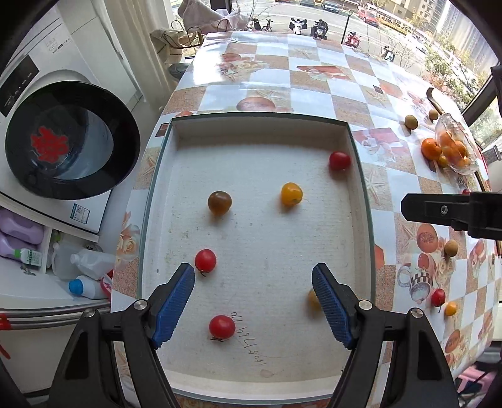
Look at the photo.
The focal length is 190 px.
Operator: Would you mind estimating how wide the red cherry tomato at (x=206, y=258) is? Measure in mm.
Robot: 19mm.
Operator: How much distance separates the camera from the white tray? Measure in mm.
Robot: 180mm.
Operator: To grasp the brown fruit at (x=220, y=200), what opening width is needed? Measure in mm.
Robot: 22mm.
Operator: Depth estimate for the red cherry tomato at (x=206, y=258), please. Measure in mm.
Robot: 163mm.
